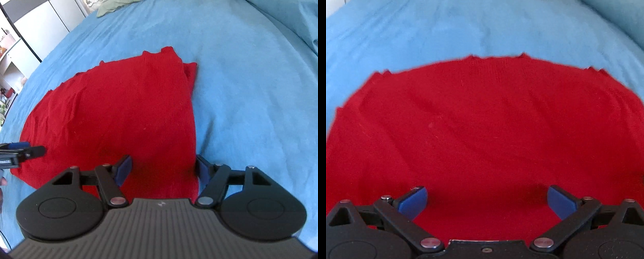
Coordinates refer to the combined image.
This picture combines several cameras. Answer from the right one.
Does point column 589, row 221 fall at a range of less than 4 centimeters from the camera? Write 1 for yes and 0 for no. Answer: 0
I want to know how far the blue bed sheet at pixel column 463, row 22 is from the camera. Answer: around 35.4 centimeters
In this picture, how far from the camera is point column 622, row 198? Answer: around 13.9 centimeters
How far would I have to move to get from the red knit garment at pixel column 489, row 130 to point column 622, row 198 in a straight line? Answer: around 14.9 centimeters
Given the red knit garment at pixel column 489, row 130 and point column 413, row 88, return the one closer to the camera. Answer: the red knit garment at pixel column 489, row 130
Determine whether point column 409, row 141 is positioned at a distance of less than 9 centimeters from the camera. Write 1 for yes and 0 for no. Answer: 0
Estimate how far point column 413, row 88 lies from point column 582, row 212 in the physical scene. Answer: around 21.1 centimeters
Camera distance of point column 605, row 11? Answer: around 49.8 centimeters
